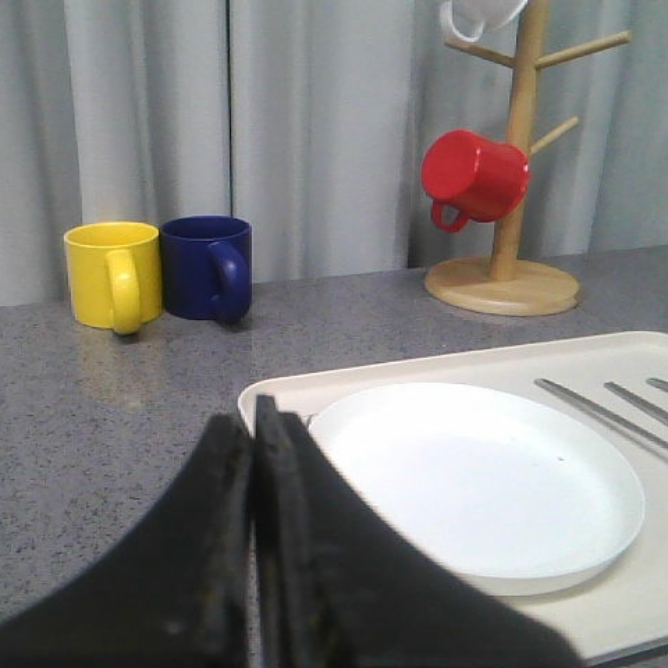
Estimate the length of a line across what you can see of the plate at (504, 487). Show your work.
Actual size ≈ 18.1 cm
Edges: (354, 394), (614, 559)
Size in the image = √((614 - 354)² + (559 - 394)²) = 308 px
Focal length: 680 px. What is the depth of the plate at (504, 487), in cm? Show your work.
Depth = focal length × actual size / size in the image = 680 × 18.1 / 308 = 40.0 cm
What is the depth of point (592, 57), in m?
0.736
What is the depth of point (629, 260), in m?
0.790
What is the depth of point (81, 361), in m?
0.571
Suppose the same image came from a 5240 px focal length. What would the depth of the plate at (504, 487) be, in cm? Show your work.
Depth = focal length × actual size / size in the image = 5240 × 18.1 / 308 = 307.9 cm
